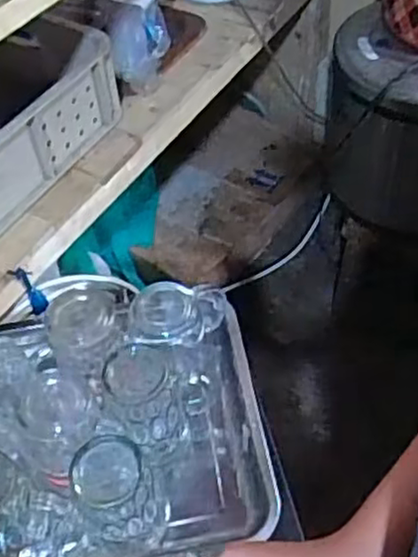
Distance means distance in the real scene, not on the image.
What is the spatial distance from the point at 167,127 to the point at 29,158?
257mm

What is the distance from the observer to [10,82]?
3.720 ft

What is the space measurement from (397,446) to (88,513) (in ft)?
3.421

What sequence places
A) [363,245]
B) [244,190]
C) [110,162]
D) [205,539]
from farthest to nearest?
[244,190], [363,245], [110,162], [205,539]

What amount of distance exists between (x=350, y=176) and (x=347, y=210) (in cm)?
9.7

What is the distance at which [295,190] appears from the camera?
1.622 metres

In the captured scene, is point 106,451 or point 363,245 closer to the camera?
point 106,451

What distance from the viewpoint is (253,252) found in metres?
1.633

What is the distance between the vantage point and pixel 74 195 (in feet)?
3.339

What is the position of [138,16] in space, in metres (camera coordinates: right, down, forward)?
(-0.117, -0.429, 1.115)

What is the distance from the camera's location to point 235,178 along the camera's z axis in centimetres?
168.2

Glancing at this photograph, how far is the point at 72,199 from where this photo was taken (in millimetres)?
1014

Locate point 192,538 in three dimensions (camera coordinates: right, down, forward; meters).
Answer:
(-0.015, 0.238, 0.667)

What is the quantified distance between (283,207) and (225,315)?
86.2cm

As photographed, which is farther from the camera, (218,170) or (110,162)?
(218,170)

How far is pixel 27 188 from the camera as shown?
968 millimetres

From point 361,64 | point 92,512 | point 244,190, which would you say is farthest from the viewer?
point 244,190

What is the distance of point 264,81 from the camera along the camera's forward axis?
1679mm

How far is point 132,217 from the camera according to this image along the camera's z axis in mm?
1576

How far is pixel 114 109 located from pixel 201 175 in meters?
0.626

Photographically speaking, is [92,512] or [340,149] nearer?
[92,512]

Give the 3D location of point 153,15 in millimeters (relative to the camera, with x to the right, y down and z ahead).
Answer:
(-94, -441, 1141)

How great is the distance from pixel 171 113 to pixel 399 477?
82.3 centimetres
